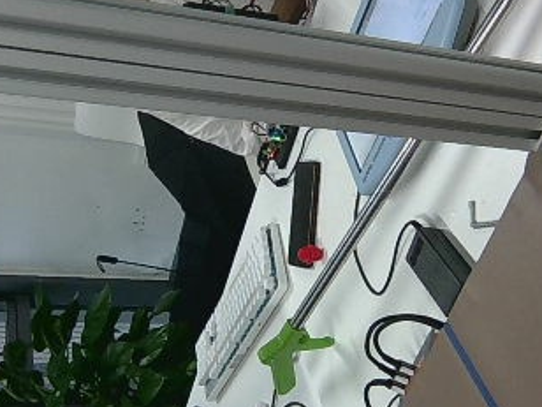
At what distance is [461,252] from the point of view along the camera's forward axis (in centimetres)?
87.1

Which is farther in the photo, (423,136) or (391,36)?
(391,36)

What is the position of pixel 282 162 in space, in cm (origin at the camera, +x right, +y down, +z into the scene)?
(1.9, -6.7, 135.4)

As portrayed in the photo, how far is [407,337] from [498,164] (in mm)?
230

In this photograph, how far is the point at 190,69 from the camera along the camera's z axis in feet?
1.67

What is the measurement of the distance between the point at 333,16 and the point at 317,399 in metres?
0.56

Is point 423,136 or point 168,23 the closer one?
point 168,23

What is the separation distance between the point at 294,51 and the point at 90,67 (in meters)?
0.13

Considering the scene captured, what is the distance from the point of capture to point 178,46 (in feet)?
1.66

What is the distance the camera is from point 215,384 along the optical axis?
155.3 cm

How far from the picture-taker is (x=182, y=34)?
499 millimetres

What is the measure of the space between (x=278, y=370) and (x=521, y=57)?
21.69 inches

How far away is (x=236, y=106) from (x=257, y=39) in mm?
46

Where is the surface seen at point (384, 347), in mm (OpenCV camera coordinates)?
(137, 174, 984)

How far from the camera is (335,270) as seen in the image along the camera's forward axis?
100.4cm

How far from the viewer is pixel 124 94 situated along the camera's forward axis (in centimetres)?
50.9

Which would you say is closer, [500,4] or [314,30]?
[314,30]

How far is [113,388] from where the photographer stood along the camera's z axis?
3025 mm

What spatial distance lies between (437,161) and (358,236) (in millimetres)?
129

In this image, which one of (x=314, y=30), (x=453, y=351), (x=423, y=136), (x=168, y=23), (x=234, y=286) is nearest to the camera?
(x=168, y=23)

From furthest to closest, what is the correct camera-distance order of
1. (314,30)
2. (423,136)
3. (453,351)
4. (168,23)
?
1. (453,351)
2. (423,136)
3. (314,30)
4. (168,23)

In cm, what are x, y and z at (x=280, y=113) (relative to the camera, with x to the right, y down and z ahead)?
(0.6, -6.0, 54.7)

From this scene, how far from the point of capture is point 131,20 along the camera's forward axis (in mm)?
487
